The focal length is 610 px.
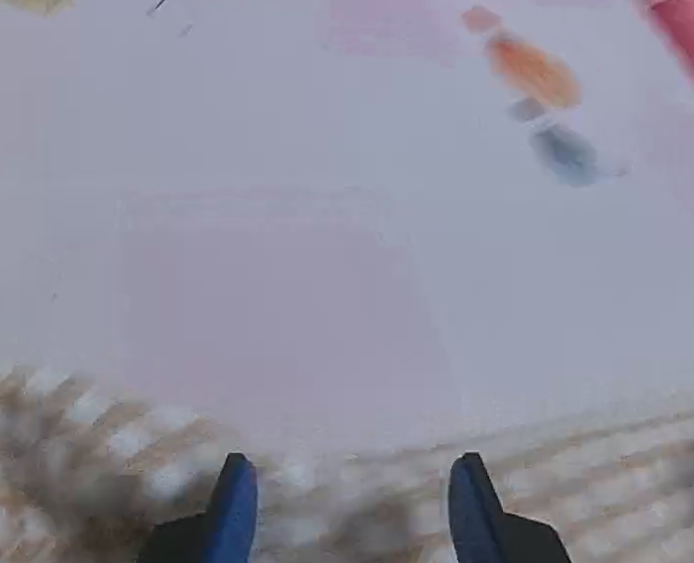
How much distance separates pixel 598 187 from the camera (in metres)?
0.308

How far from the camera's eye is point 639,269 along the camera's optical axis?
0.280 metres

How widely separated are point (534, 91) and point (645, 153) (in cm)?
8.4

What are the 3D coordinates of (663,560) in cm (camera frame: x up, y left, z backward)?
(-7.9, -9.2, -14.6)

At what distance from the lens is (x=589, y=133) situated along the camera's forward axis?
1.104 feet

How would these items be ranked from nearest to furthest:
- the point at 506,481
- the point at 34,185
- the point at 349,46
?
the point at 506,481
the point at 34,185
the point at 349,46

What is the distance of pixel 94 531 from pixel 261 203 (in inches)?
5.26

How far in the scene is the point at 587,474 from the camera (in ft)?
0.508

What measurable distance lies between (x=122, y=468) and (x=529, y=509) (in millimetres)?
99

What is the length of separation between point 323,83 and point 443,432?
165mm

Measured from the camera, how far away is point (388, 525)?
129mm

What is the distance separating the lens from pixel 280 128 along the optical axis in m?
0.243

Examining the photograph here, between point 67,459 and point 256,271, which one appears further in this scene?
point 256,271

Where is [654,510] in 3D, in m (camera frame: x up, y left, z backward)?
(-0.066, -0.092, -0.155)

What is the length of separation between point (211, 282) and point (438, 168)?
12.2cm

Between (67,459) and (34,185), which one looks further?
(34,185)

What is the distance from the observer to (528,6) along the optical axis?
0.402 meters

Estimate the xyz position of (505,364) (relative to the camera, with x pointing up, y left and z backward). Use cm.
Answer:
(-3.0, -5.8, -21.5)

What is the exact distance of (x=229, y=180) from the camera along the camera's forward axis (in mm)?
217

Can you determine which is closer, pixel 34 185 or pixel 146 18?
pixel 34 185

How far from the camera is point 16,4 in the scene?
22.8 centimetres

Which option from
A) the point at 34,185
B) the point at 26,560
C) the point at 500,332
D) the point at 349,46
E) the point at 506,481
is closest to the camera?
the point at 26,560

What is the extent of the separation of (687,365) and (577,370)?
0.076 metres
